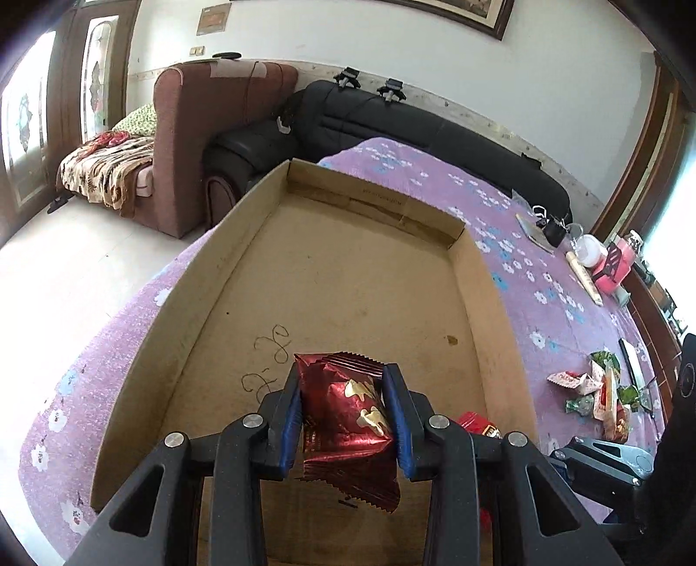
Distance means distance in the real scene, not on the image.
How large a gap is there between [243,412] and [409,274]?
17.3cm

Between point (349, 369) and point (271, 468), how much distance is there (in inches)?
2.02

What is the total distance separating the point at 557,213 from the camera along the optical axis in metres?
1.186

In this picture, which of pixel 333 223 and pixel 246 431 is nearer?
pixel 246 431

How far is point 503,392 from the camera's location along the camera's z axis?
15.2cm

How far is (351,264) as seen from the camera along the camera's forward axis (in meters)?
0.212

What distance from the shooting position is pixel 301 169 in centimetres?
24.0

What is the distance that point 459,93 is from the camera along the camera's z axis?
1149mm

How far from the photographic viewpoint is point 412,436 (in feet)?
0.240

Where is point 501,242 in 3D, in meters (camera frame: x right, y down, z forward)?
(0.248, -0.091, 0.361)

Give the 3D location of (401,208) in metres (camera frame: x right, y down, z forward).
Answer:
(0.060, -0.097, 0.264)

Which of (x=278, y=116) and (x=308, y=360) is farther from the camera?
(x=278, y=116)

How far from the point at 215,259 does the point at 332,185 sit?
6.15 inches

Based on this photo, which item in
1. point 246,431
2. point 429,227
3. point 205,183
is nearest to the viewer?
point 246,431

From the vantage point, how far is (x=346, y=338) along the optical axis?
0.165 meters

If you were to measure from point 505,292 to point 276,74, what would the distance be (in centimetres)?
161.0

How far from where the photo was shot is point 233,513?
0.042 metres

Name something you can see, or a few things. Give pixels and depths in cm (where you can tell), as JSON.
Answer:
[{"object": "patterned blanket", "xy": [100, 166]}, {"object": "dark red foil snack packet", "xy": [348, 414], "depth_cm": 9.1}, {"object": "brown armchair", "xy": [196, 131], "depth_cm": 87.0}, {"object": "shallow cardboard tray", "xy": [474, 279], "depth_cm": 22.9}, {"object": "black sofa", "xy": [392, 118], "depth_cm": 118.9}]
